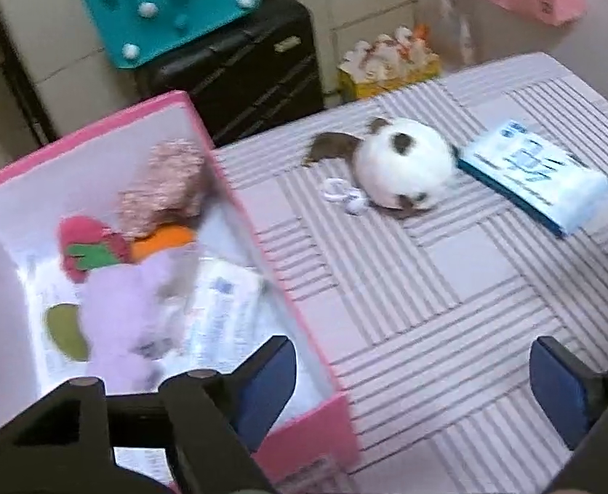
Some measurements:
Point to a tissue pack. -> (223,310)
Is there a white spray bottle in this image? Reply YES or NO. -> NO
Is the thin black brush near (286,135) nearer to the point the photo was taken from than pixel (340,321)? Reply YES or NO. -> not visible
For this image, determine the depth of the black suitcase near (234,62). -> 95.6 cm
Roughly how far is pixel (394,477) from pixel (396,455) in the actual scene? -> 1.5 cm
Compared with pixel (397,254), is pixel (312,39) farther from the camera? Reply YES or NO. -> YES
